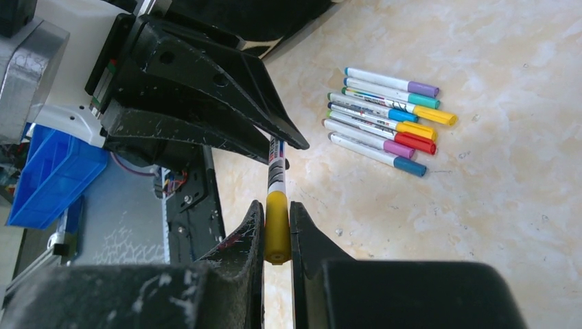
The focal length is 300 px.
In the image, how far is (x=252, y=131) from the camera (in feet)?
0.703

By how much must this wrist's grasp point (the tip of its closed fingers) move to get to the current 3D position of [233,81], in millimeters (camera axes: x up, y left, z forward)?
(70, 30, 25)

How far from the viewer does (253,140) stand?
0.211m

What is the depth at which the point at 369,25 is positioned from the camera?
1.299ft

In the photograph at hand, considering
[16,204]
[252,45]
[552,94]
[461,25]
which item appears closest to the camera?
[552,94]

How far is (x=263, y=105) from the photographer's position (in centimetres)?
20.1

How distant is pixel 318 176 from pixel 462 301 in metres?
0.334

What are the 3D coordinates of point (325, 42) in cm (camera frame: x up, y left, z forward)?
(18.3, -5.1, 43.5)

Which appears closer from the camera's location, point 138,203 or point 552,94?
point 552,94

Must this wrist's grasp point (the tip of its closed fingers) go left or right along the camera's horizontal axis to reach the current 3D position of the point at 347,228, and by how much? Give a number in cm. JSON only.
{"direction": "right", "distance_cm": 6.5}

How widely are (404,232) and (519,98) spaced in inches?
6.27

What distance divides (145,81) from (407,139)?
0.802 feet

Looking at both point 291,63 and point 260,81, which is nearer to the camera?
point 260,81

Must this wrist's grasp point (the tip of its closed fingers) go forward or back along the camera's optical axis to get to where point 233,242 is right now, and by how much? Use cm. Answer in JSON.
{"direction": "back", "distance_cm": 5.8}

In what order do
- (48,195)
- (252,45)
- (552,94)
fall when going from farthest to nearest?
(48,195)
(252,45)
(552,94)

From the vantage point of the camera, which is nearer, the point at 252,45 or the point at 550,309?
the point at 550,309

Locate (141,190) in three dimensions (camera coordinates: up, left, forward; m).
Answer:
(-0.049, 0.303, 0.598)

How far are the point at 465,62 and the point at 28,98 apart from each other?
1.151ft

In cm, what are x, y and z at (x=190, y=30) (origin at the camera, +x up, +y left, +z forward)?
(8.2, 6.0, 17.7)

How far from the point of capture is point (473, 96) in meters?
0.289

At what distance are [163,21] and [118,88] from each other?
0.043 m

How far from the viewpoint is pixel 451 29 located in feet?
1.067

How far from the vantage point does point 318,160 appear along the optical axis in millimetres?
373

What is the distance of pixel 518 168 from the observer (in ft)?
0.815

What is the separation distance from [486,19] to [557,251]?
0.234 metres

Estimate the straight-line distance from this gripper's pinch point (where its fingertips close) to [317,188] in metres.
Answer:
0.215

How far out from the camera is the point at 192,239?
18.12 inches
